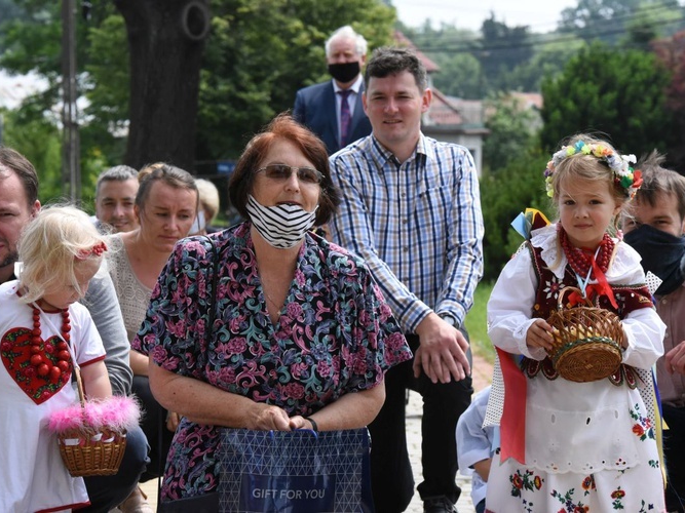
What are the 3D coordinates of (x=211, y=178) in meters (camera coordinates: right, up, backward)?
(-4.81, 2.88, -42.68)

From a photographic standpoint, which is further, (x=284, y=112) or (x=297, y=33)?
(x=297, y=33)

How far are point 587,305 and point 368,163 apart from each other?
58.6 inches

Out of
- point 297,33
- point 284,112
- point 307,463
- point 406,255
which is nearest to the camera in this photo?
point 307,463

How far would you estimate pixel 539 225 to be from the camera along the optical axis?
14.6 feet

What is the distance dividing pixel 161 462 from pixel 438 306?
4.66 feet

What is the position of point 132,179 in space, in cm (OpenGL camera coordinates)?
(-134, 50, -749)

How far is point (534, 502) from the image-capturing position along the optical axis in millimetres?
4180

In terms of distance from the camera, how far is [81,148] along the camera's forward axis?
4884 centimetres

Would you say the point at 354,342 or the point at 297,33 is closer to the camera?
the point at 354,342

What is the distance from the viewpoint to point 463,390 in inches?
198

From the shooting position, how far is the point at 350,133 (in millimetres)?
7933

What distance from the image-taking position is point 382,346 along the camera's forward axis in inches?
156

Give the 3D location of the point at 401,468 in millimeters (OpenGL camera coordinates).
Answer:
(251, -908, -4982)

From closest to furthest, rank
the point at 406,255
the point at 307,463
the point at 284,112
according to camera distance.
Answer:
the point at 307,463 < the point at 284,112 < the point at 406,255

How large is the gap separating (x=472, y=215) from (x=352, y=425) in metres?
1.69

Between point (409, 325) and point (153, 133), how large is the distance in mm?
10140

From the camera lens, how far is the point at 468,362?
4.89 metres

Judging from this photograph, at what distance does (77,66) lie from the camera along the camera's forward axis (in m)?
52.1

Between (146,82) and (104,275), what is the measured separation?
10.0 metres

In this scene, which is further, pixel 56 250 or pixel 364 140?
pixel 364 140

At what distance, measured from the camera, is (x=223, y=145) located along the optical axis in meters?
43.4

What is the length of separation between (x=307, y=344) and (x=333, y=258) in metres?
0.33
